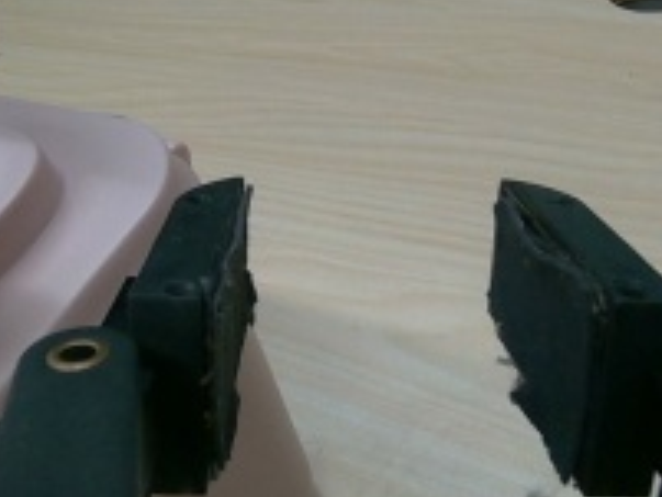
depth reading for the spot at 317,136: 376 mm
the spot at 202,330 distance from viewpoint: 73 mm
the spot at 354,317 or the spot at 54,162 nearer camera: the spot at 54,162
